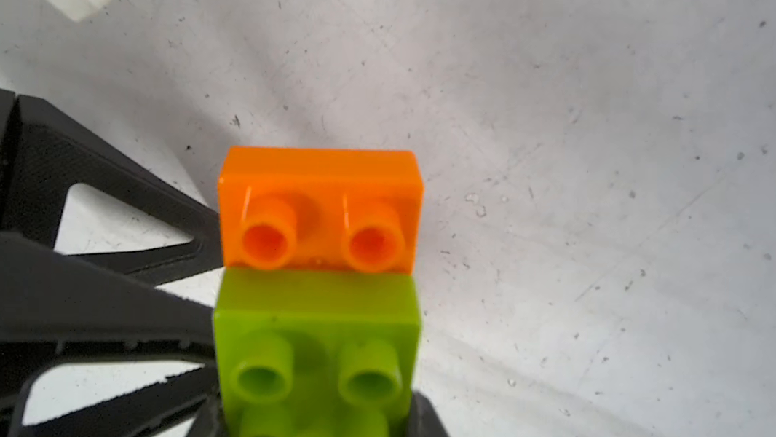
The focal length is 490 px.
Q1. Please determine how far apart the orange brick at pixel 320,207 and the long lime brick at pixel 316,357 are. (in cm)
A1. 2.3 centimetres

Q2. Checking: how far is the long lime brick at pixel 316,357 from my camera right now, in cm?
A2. 7.9 centimetres

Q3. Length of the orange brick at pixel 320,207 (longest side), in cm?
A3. 3.3 centimetres

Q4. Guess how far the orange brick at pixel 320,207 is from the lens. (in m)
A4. 0.080 metres

